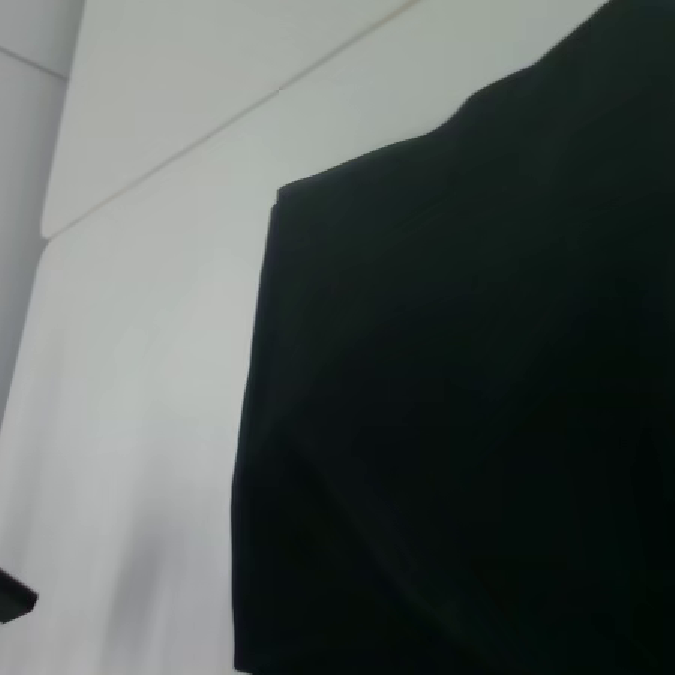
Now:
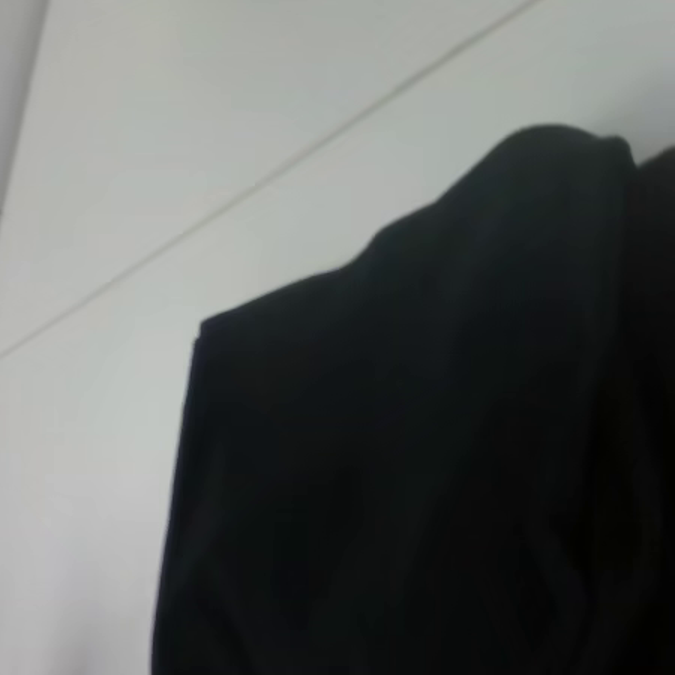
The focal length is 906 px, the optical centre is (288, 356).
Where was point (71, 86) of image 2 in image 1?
out of view
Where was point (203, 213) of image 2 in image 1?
[277, 83]
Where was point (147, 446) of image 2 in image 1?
[218, 316]
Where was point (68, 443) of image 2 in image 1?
[139, 311]
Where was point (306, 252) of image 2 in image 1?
[385, 124]
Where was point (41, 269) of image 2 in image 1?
[110, 139]
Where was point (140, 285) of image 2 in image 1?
[211, 157]
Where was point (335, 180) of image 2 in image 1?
[417, 49]
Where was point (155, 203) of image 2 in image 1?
[227, 72]
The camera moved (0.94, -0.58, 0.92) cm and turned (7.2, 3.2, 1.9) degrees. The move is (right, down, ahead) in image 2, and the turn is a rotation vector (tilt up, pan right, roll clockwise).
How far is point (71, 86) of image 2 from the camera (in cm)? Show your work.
Same point in image 1: out of view, so can't triangulate
Estimated depth ≈ 84.3 cm
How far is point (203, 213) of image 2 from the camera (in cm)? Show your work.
Same point in image 1: (277, 83)
Lens distortion: small
Without the rotation = (277, 83) rotated by (-7.2, -3.2, -1.9) degrees = (220, 204)
Shift in x = 220 − 203 = 17 px
Pixels from centre = 220 − 288 = -68 px
Depth = (focal length × move right − pixels from centre × move ahead) / shift = (906 × 0.94 − (-68) × 0.92) / 17 = (851.64 − (-62.56)) / 17 = 914.2 / 17 = 53.8 cm
